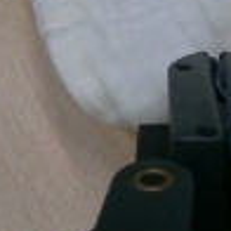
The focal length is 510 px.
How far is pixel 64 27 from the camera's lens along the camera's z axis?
0.137 meters

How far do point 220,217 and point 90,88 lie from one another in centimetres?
6.0

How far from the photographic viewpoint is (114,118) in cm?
12.1

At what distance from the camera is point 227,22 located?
123 mm

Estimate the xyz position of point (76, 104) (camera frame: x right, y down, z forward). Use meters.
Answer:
(-0.010, -0.003, 0.136)

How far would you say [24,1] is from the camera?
151mm

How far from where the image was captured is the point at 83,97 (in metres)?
0.131

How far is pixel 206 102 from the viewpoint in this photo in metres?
0.085

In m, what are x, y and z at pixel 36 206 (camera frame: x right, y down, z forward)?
(-0.019, 0.022, 0.131)

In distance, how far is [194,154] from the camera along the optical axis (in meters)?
0.075

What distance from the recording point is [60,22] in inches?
5.52

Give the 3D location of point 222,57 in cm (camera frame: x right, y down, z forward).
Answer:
(2.2, -1.2, 10.0)

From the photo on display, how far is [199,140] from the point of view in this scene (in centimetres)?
7.5
